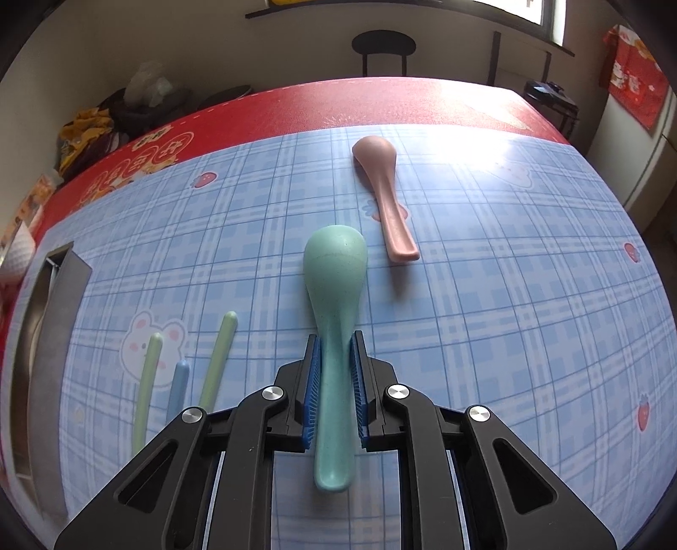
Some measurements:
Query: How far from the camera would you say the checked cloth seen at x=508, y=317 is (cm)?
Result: 12.3 centimeters
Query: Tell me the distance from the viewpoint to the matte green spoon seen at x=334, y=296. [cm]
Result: 12.6 centimeters
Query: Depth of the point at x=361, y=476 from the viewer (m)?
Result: 0.095 meters
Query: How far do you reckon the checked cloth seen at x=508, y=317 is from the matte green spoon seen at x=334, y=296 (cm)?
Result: 9.9 centimeters
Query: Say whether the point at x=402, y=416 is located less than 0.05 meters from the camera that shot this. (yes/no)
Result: no
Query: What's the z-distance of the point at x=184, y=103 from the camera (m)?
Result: 0.731 meters
